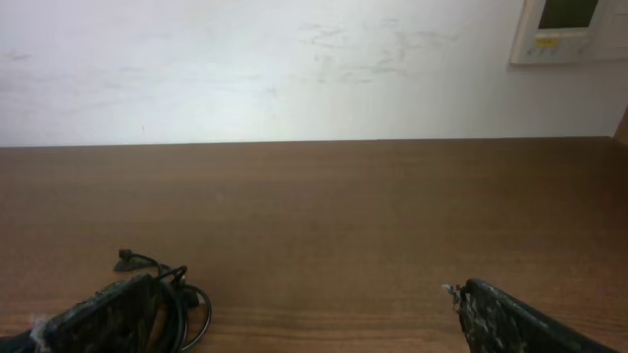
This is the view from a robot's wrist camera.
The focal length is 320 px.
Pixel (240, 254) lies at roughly 35.6 centimetres from the camera.
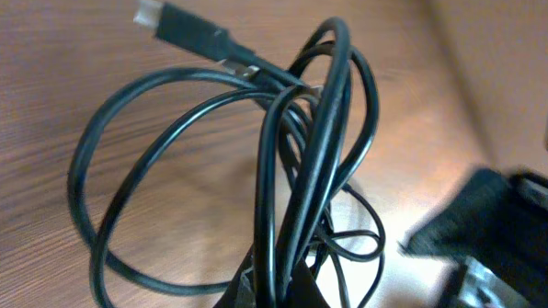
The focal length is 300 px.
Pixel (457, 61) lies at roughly 74.4 centimetres from the camera.
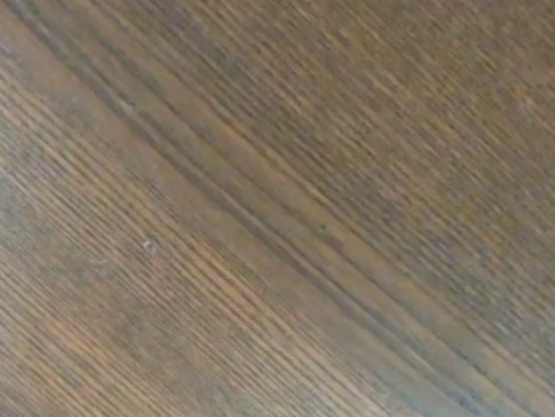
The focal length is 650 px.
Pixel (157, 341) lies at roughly 19.8 centimetres from the camera.
